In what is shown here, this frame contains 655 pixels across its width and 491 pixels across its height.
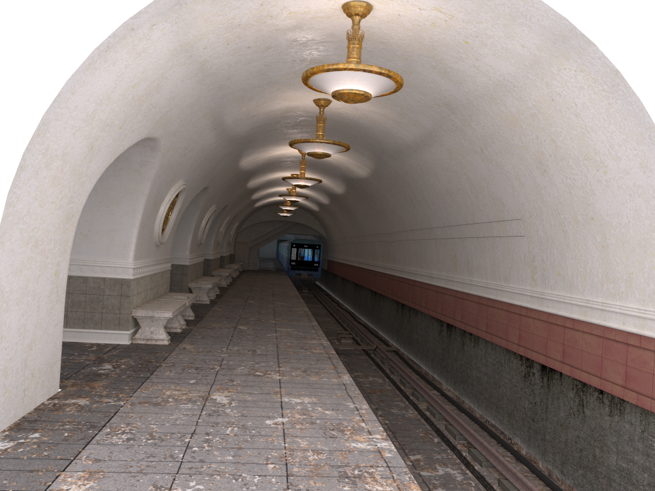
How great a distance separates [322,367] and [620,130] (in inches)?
180

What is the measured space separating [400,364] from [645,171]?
9.17 meters

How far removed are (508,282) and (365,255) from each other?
1251 cm

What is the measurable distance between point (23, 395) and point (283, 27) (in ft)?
14.1

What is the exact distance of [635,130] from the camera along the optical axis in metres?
4.91

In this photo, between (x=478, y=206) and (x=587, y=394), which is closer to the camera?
(x=587, y=394)

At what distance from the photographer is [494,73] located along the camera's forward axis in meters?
6.05

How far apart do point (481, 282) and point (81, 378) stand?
6242 mm

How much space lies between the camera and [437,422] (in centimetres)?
895

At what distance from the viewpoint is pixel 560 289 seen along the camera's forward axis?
22.8 feet

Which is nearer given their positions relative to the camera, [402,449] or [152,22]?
[152,22]

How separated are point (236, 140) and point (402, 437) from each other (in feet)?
20.1

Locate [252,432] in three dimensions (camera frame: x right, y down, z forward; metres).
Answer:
(-0.64, 1.59, 4.83)

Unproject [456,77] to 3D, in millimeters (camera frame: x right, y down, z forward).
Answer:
(1513, -1972, 6660)

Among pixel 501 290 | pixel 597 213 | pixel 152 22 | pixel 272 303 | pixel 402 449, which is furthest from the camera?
pixel 272 303

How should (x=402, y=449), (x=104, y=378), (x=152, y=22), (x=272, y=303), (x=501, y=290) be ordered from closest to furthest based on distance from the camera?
1. (x=152, y=22)
2. (x=104, y=378)
3. (x=402, y=449)
4. (x=501, y=290)
5. (x=272, y=303)

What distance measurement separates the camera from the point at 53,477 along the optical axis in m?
3.71

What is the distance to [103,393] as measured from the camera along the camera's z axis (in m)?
5.74

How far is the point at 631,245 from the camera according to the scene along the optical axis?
5.53 m

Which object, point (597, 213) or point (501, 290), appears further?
point (501, 290)

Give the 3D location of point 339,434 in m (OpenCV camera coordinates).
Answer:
(0.11, 1.64, 4.93)

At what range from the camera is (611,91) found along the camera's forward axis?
4.88 m

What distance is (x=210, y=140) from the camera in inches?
373
